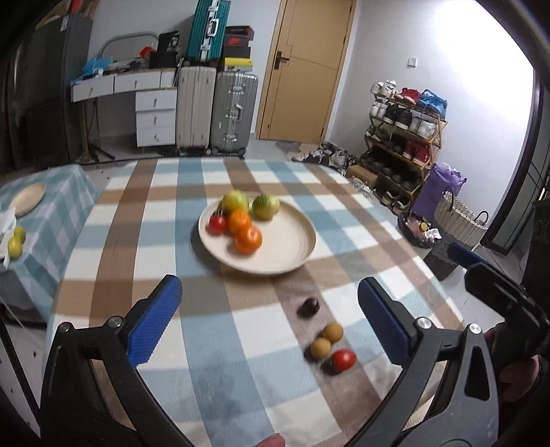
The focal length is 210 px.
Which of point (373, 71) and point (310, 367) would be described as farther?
point (373, 71)

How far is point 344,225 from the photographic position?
17.81 inches

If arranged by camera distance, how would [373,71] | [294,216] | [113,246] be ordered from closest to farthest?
[113,246], [294,216], [373,71]

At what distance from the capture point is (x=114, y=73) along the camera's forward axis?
1036mm

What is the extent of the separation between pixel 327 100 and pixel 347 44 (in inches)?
33.73

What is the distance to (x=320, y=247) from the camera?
379 millimetres

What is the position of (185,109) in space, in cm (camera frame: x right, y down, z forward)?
(-68.2, -85.7, 146.6)

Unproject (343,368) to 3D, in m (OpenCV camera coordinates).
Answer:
(0.084, 0.175, 0.186)

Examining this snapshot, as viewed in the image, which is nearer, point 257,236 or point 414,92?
point 257,236

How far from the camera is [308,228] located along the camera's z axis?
0.385 metres

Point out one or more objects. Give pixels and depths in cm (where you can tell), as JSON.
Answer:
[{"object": "shoe rack", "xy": [402, 137], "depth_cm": 144.6}, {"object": "cream plate", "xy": [285, 241], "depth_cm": 37.2}, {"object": "dark round fruit", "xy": [308, 306], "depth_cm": 25.6}, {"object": "small plate", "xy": [27, 194]}, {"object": "red tomato", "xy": [343, 359], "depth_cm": 19.0}]

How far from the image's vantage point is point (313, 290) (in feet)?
0.978

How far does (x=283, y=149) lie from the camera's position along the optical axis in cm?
224.4

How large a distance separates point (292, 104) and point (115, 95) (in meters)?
1.985

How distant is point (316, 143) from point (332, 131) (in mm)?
293

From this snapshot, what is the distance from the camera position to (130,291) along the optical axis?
23.1 cm

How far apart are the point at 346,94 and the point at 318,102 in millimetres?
388

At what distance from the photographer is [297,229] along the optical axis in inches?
15.73
